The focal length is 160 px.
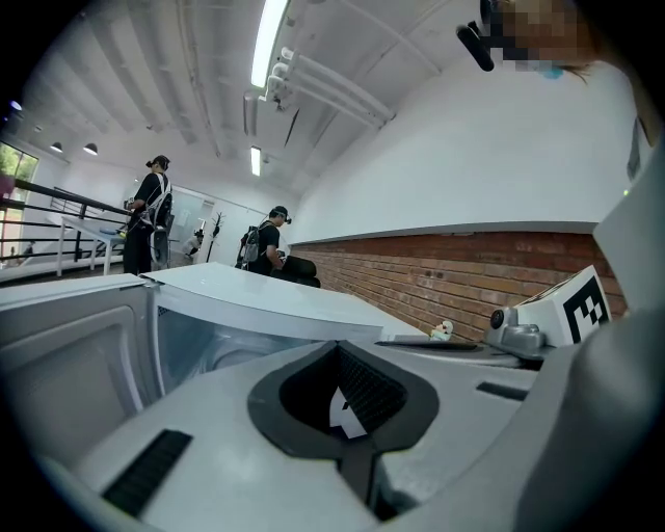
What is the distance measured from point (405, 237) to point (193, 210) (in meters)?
5.077

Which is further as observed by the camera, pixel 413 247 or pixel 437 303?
pixel 413 247

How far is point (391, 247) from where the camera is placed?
3.657 ft

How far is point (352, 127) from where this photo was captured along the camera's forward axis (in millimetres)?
1874

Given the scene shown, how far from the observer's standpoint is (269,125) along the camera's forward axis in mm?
1787

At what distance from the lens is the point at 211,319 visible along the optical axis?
0.518 ft

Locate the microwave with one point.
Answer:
(260,302)

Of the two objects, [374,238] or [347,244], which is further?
[347,244]

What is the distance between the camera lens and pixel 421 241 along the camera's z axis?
89.7 cm

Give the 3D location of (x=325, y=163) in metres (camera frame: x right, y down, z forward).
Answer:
(-0.150, -2.072, 2.924)

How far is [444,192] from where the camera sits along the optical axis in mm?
677

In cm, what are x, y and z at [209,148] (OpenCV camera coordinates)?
(-354.4, -332.9, 319.0)

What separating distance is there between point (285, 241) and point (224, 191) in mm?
2308

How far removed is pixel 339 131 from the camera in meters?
2.022

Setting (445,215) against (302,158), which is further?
(302,158)

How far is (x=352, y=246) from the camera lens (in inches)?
62.76

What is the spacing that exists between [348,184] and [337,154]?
1.318 m

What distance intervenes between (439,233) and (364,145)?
1.622m
